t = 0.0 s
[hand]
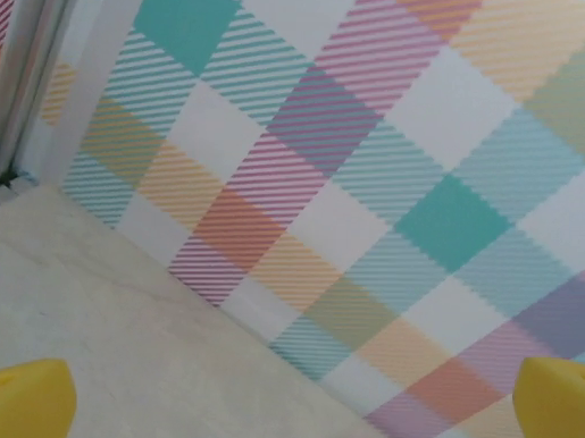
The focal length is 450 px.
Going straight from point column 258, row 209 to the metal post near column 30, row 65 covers 31 cm.
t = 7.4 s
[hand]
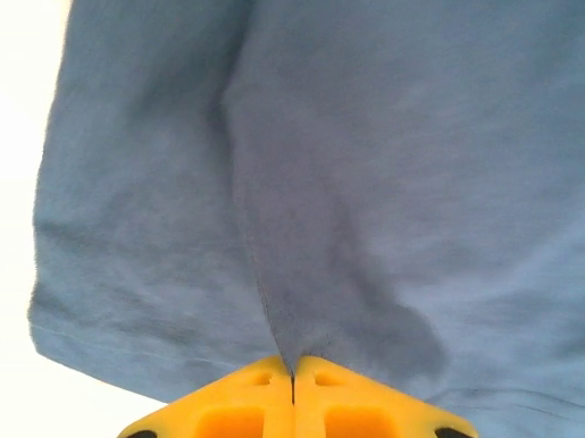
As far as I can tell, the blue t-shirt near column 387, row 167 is 12 cm from the camera.
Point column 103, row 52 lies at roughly 10 cm from the camera.
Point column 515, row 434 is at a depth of 17 cm.
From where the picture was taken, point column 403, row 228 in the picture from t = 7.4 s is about 13 cm away.
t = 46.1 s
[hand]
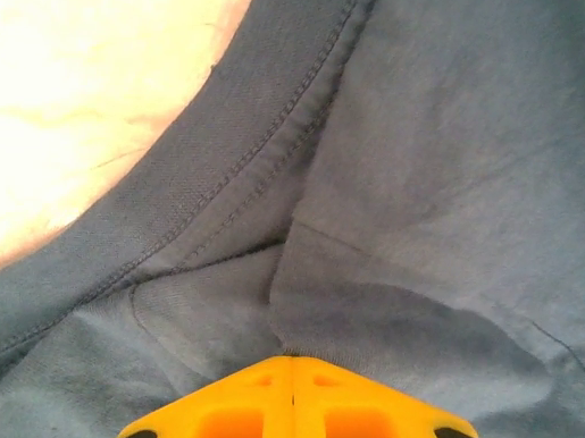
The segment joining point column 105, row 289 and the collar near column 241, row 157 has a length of 5 cm.
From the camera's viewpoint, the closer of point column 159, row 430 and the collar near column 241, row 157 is point column 159, row 430.
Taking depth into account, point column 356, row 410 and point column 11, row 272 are 8 cm apart.
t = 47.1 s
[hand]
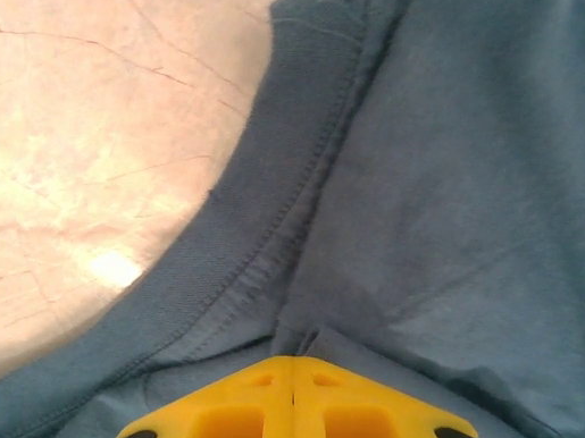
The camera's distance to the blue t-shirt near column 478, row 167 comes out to 10 cm.
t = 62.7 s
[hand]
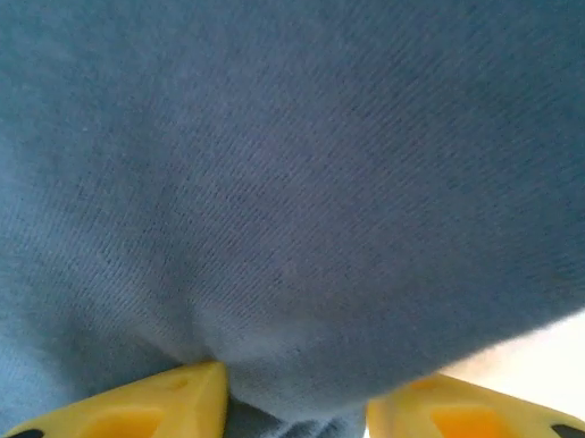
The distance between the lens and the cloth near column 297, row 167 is 7 cm.
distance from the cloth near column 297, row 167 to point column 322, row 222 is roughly 1 cm
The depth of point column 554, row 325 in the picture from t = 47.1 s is 11 cm.
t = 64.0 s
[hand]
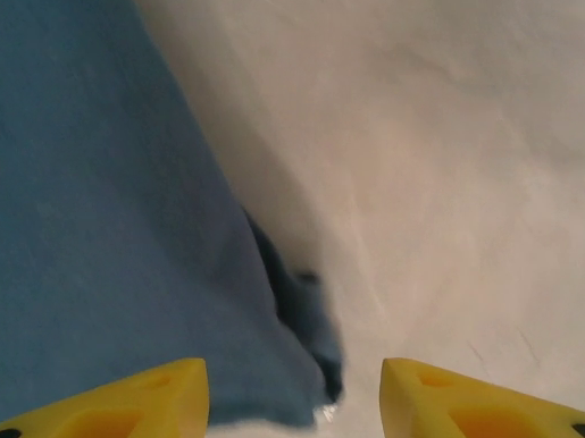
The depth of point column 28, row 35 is 11 cm.
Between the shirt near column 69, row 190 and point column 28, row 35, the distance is 4 cm.
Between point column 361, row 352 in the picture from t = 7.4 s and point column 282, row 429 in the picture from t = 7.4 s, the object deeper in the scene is point column 361, row 352 in the picture from t = 7.4 s.
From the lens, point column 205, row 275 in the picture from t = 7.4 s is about 13 cm away.
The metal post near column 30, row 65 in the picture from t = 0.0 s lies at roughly 50 cm from the camera.
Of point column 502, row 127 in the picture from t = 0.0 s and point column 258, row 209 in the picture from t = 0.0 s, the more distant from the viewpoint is point column 258, row 209 in the picture from t = 0.0 s.
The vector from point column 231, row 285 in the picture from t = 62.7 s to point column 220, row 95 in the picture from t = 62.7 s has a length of 3 cm.
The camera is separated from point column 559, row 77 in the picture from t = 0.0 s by 38 cm.
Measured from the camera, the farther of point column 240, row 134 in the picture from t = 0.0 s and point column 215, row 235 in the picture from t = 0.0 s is point column 215, row 235 in the picture from t = 0.0 s.
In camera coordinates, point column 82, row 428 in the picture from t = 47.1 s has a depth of 12 cm.
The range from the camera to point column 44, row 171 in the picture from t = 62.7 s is 7 cm.
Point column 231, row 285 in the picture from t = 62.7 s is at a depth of 8 cm.
